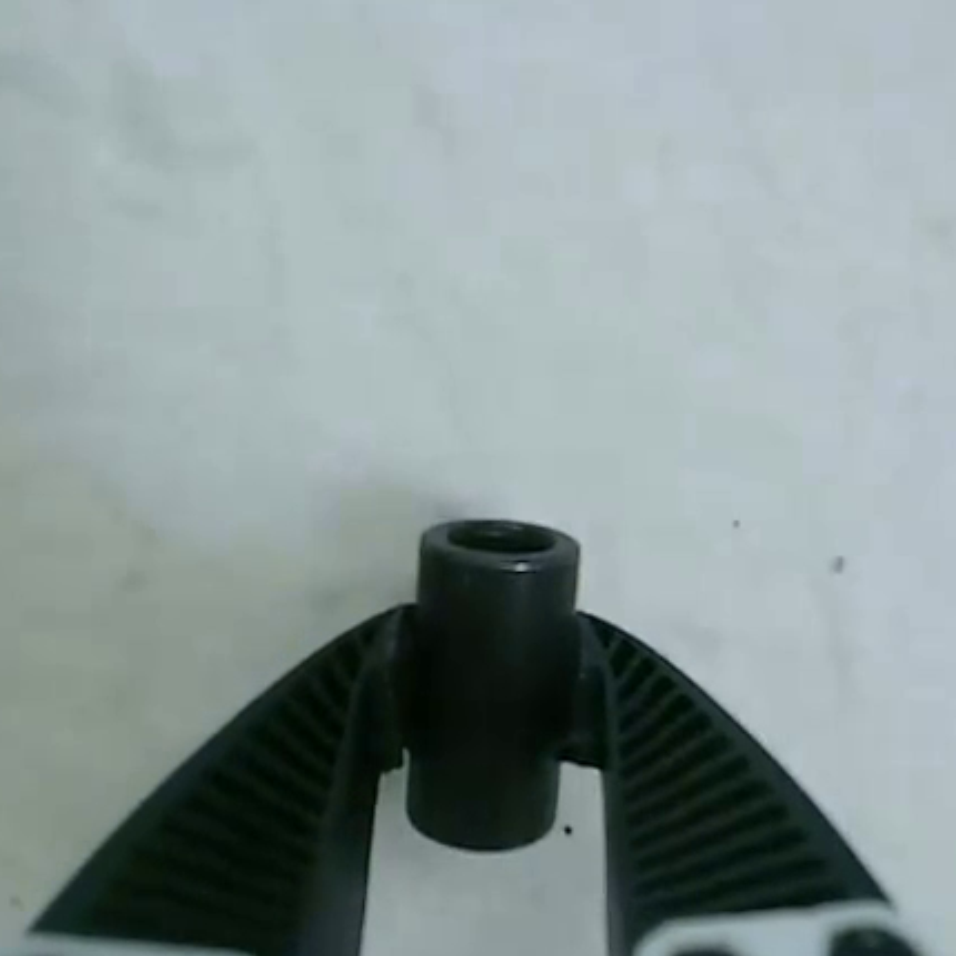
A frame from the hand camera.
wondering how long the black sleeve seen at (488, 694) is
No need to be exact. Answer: around 4 centimeters
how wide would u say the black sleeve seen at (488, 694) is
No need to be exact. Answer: around 2 centimeters
